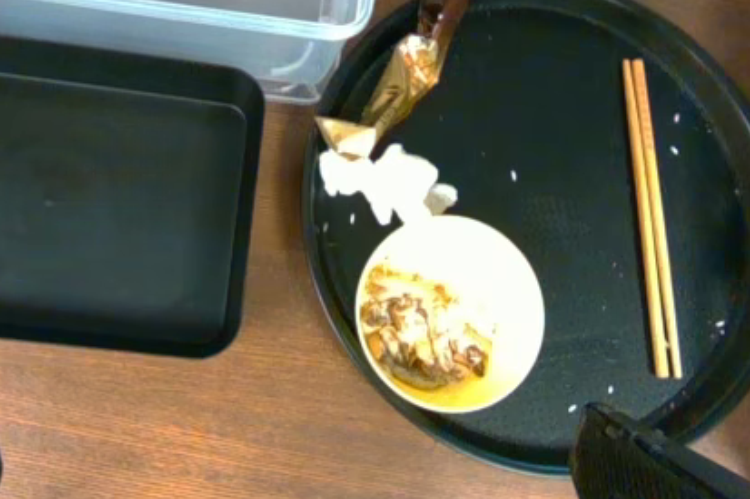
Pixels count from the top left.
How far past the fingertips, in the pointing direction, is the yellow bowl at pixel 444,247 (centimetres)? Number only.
27.2

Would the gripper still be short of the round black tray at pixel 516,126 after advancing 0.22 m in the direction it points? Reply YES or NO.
YES

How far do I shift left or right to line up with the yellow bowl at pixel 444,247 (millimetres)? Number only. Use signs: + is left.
-101

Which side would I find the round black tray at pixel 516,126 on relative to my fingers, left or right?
right

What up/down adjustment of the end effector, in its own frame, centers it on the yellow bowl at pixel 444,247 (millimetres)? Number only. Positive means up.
-108

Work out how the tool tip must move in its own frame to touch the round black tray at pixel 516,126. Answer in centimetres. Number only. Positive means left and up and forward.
-17.1, -5.2, 36.3

